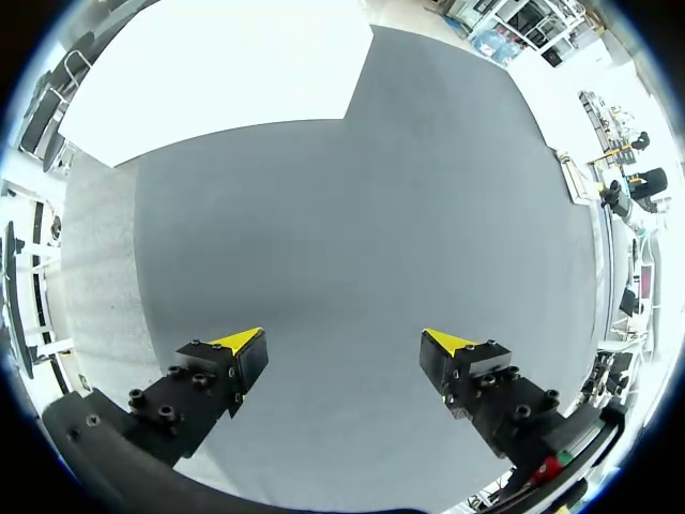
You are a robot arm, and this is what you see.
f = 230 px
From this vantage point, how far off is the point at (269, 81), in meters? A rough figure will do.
In this image, the depth of the point at (269, 81) is roughly 0.17 meters.

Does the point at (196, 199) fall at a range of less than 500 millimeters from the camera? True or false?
True.

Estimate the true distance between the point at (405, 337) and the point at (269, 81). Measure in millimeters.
The distance separating the point at (405, 337) and the point at (269, 81) is roughly 330 millimeters.

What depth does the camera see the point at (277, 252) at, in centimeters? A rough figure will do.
The z-distance from the camera to the point at (277, 252) is 25 centimeters.

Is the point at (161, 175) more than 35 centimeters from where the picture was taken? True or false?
False.

